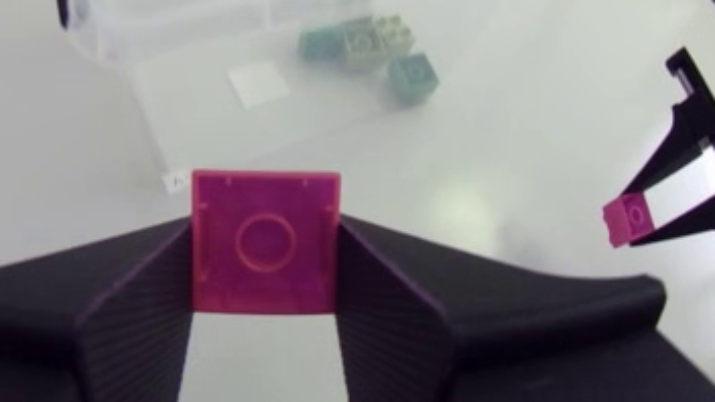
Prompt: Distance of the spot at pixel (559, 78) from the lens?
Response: 17.3 inches

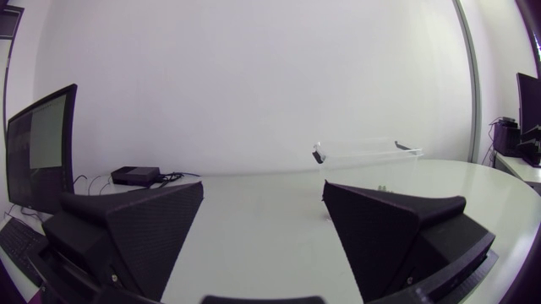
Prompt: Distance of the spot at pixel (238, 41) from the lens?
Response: 29.0 inches

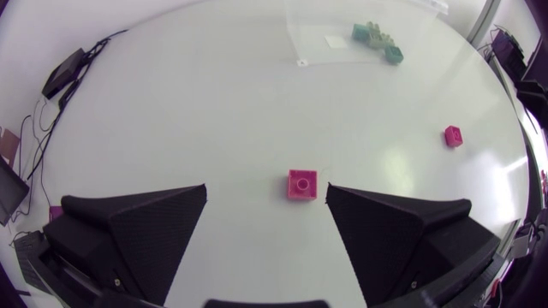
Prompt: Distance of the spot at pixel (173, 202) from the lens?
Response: 2.8 inches

